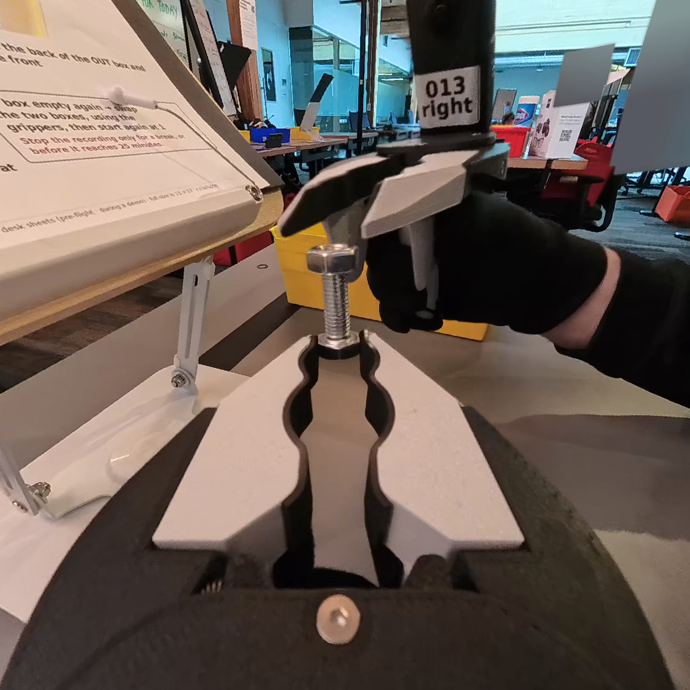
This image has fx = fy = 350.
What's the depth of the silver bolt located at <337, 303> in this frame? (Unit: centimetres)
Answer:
12.9
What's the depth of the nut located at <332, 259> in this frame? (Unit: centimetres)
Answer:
12.0
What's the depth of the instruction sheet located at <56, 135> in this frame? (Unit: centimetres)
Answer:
18.1
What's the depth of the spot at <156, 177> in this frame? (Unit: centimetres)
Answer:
20.8
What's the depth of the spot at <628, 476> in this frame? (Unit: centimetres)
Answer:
26.0
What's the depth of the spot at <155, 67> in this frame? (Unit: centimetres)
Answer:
26.3
